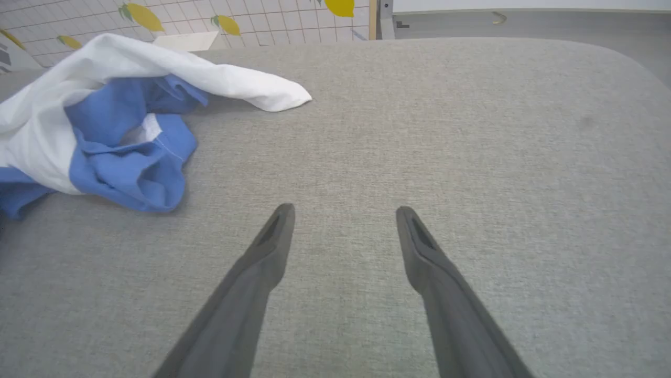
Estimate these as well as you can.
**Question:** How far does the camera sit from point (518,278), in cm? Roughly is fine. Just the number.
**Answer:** 16

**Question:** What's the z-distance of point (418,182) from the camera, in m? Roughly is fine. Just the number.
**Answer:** 0.19

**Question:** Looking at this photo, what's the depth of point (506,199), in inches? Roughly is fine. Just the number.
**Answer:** 7

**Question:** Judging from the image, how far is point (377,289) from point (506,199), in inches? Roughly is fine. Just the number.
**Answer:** 4

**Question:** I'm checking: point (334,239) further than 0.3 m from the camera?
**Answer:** no

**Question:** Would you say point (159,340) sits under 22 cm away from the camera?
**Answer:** yes

